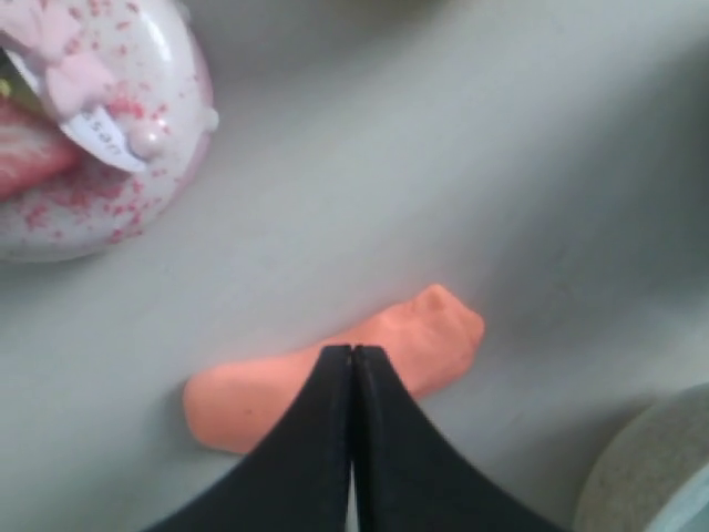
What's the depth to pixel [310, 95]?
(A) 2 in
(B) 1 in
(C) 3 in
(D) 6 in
(D)

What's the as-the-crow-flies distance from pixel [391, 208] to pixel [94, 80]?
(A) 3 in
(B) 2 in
(A)

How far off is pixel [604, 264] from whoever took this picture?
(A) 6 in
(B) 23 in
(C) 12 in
(A)

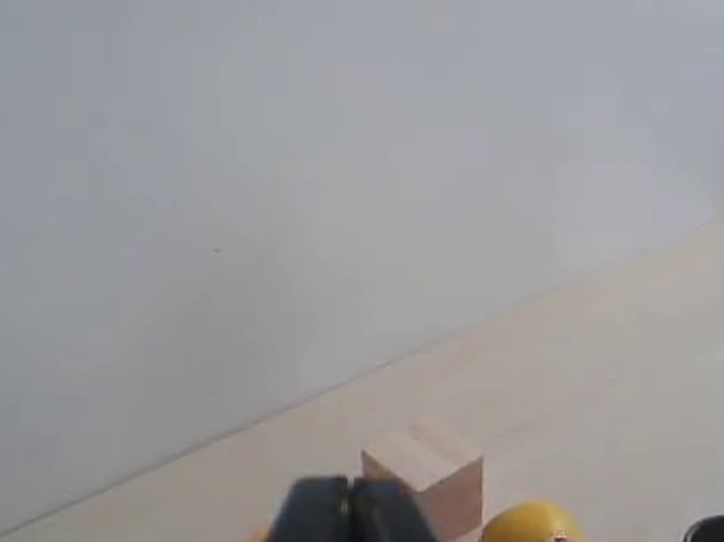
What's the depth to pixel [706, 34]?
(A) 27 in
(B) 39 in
(B)

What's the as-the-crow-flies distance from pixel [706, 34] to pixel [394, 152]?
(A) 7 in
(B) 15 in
(B)

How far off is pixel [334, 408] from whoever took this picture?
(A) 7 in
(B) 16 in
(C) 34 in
(C)

